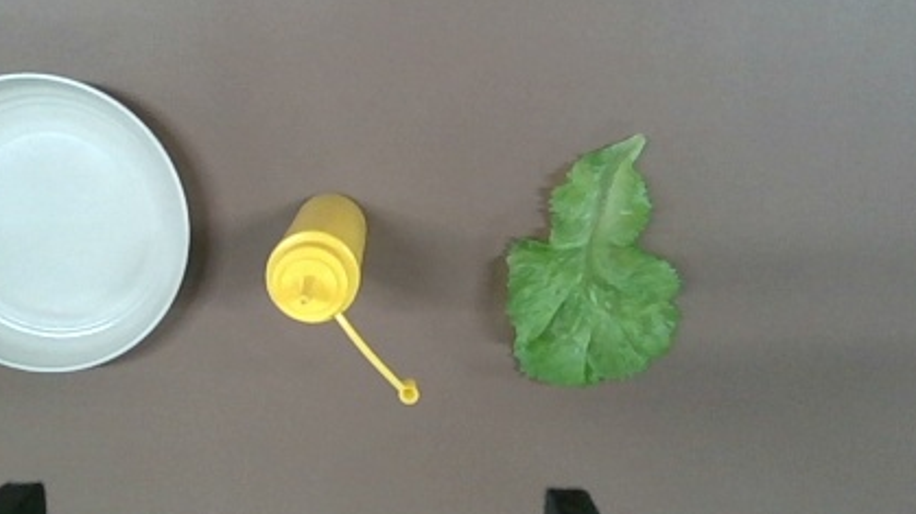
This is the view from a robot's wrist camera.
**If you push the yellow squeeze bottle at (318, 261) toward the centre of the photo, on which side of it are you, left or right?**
left

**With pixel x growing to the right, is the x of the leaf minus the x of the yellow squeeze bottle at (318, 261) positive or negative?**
positive

